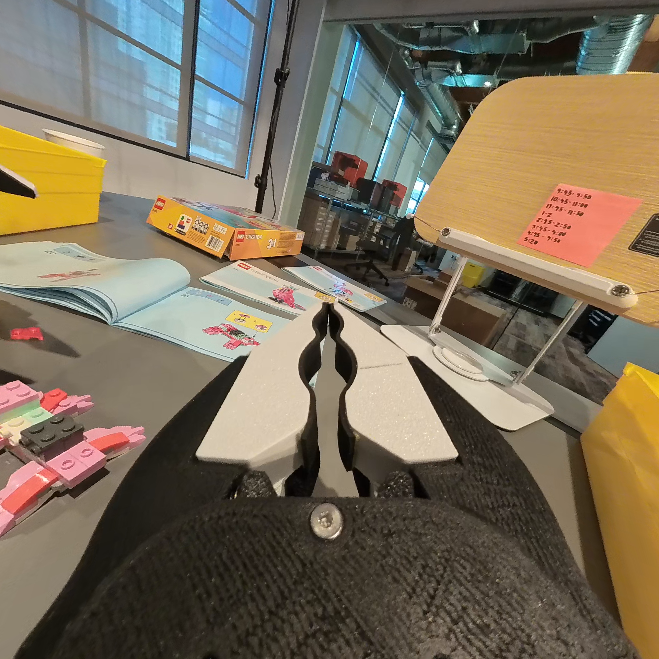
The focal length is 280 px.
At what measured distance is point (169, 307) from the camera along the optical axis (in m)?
0.31

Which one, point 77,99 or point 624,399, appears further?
point 77,99

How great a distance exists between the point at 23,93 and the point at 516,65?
15.387 ft

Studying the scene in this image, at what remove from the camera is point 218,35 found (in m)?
2.56

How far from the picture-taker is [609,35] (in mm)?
2438

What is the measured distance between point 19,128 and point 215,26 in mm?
1860

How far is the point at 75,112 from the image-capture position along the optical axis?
210.8cm

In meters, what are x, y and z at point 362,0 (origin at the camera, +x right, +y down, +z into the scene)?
(0.308, -3.060, 2.572)

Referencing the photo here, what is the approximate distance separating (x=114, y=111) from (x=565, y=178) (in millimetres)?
3249

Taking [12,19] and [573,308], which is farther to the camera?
[12,19]

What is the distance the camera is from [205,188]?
3016 mm

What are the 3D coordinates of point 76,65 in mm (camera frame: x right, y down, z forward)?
(-1838, -1918, 2008)

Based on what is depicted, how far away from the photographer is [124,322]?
0.26m

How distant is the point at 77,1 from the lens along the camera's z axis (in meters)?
1.89

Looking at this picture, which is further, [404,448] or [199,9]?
[199,9]

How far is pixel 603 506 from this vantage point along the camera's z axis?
0.22m

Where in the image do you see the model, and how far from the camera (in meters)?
(49,438), 0.129 meters

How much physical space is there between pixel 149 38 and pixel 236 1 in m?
0.94
